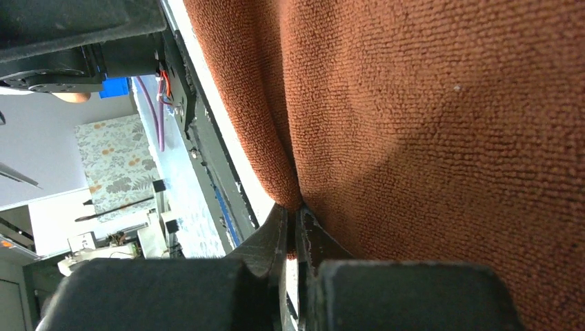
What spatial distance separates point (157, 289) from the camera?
32mm

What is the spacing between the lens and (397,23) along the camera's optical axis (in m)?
0.07

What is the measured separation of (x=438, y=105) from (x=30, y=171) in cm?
253.1

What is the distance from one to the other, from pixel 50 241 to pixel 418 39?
3104mm

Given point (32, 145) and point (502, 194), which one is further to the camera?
point (32, 145)

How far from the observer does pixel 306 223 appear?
0.11 meters

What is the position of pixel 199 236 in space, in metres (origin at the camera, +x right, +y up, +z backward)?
(-0.153, -0.107, -0.475)

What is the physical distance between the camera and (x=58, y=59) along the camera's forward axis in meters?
0.26

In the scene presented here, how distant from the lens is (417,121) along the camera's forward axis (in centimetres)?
7.6

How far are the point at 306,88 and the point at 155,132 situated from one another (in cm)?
60.7

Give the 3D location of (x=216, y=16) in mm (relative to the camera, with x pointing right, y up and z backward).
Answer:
(-30, 58, -113)

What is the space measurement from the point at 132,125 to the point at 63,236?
3.833 ft

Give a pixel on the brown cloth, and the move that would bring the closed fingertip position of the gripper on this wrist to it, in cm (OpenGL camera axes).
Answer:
(428, 137), offset (3.4, 2.5, 7.4)

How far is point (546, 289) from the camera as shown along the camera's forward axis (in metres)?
0.06

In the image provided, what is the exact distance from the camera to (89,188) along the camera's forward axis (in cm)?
193.1

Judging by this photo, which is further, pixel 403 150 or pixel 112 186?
pixel 112 186

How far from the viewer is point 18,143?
1.92m

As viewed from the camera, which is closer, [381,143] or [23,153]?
[381,143]
